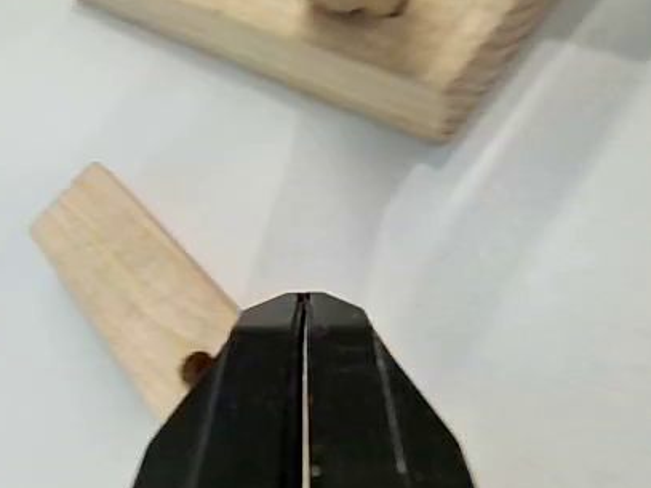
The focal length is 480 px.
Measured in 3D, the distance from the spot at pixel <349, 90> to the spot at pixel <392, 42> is 2.1 centimetres.
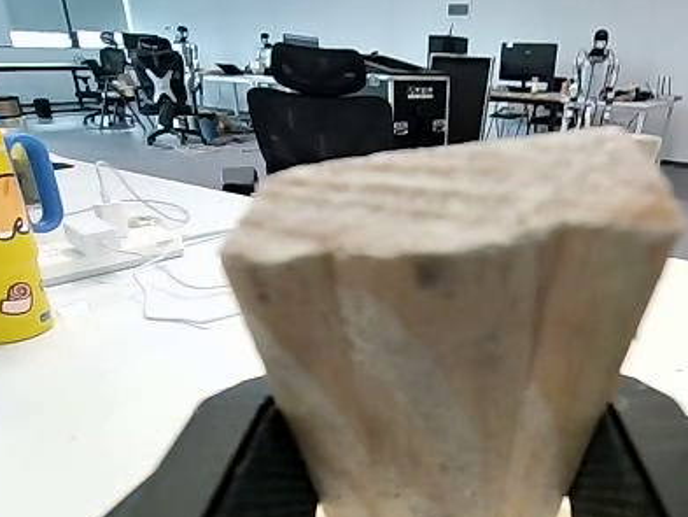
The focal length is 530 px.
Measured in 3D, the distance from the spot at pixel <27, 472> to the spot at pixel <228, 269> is 41.5 centimetres.
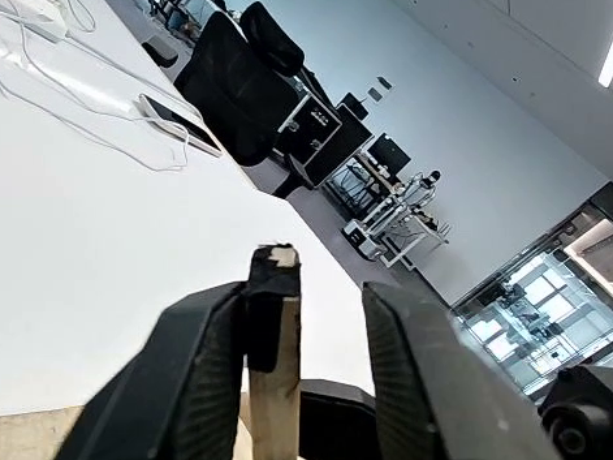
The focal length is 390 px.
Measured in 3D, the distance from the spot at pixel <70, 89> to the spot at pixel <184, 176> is 17.5 centimetres.
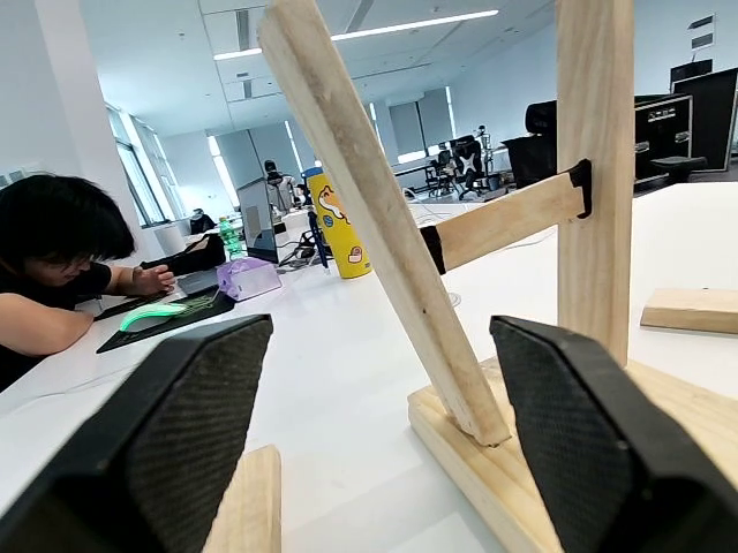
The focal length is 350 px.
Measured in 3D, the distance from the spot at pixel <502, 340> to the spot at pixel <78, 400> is 54.6 centimetres.
